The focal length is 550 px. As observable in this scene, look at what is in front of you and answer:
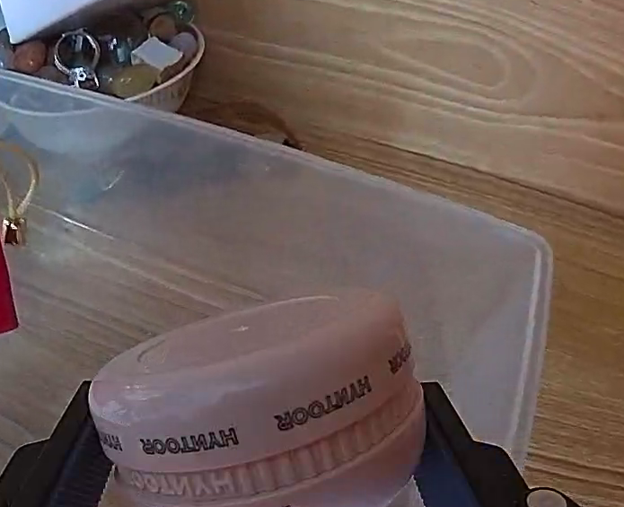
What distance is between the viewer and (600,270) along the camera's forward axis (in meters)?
0.255

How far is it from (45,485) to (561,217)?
274 millimetres

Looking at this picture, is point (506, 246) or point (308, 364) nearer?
point (308, 364)

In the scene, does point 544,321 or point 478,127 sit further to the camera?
point 478,127

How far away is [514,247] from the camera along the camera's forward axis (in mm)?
157

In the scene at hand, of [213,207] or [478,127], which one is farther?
[478,127]

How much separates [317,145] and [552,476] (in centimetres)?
20.0

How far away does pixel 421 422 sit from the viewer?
0.094 meters

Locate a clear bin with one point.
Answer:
[491, 307]

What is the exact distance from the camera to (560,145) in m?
0.270

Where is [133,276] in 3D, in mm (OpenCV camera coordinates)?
(-74, 10, 222)

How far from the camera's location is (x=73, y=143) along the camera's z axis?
210mm

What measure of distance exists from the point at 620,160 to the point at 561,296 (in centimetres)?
8.8

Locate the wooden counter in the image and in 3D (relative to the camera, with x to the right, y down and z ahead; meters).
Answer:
[581,65], at (0.133, -0.090, 0.237)

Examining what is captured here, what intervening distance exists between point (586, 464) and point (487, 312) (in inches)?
3.11

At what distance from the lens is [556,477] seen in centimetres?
18.2

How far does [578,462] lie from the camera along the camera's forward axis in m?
0.186

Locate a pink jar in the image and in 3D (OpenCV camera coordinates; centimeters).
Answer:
[267,423], at (-0.6, 2.4, 7.7)

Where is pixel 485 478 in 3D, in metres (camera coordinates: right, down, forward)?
(0.029, 0.036, 0.082)

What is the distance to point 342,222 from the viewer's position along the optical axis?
178 mm
